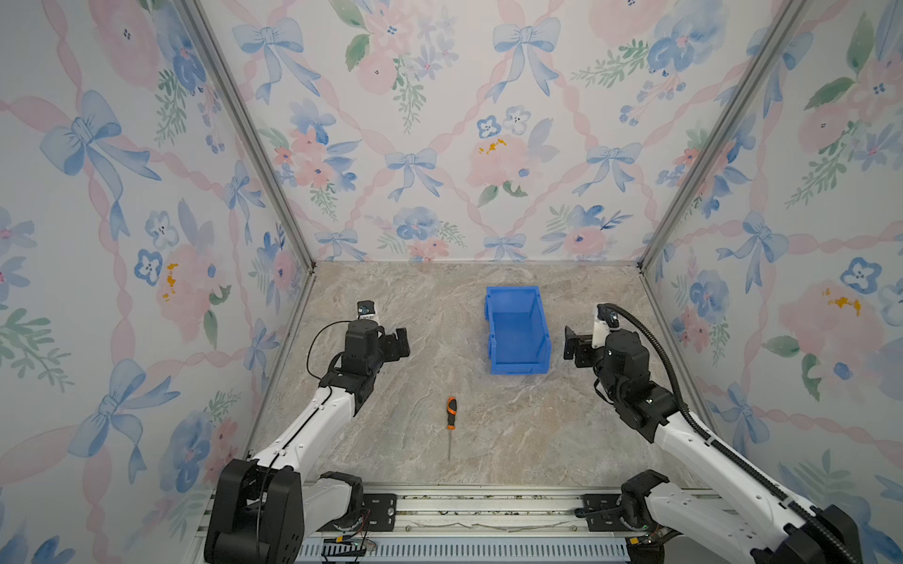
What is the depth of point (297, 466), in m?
0.44
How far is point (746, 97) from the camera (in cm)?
80.6
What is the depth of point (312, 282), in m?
1.19
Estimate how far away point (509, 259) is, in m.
1.25
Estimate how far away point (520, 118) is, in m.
0.89
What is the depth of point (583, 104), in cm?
86.2
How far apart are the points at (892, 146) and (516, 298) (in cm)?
80.4
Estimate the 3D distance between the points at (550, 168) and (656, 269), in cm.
54.1
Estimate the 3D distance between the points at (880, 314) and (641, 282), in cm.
63.4
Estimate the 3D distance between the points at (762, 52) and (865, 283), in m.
0.53
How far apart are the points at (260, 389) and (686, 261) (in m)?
1.29
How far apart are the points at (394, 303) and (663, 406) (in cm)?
78.5
